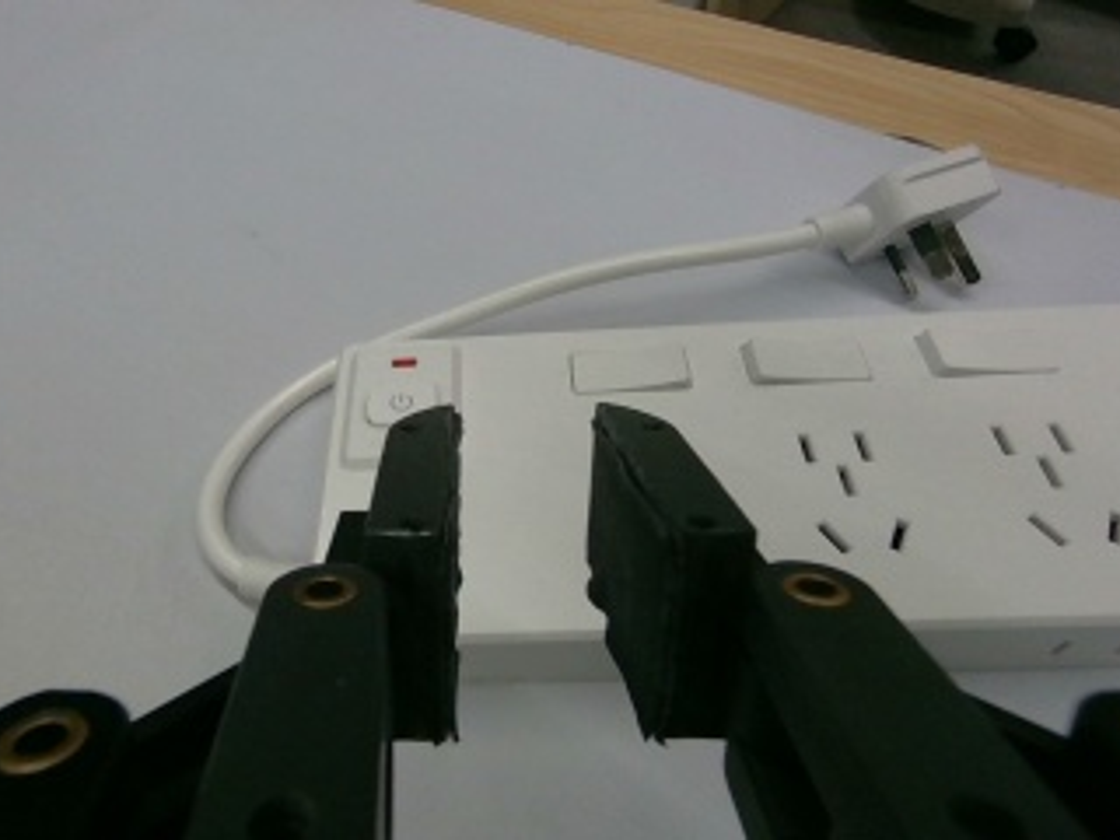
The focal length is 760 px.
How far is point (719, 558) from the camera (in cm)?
7.5
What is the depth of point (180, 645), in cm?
18.8
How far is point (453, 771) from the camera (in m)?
0.165
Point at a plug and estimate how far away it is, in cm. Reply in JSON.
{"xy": [929, 194], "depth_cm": 21.6}
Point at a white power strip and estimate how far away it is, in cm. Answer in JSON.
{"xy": [950, 453], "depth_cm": 17.3}
